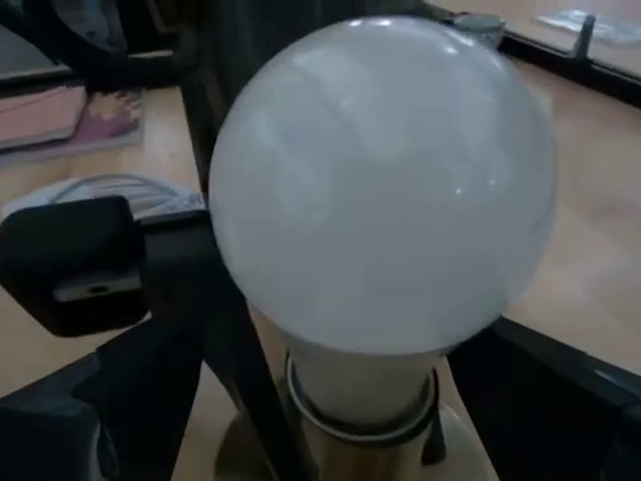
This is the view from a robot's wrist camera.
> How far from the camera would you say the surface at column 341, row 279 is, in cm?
6.4 centimetres
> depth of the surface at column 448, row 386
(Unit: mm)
199 millimetres
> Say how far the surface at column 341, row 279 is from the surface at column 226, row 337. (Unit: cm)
8.2 centimetres
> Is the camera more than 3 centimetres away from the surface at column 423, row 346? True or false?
true
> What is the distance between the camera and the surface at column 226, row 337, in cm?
13.6 centimetres
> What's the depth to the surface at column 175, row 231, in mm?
140 millimetres
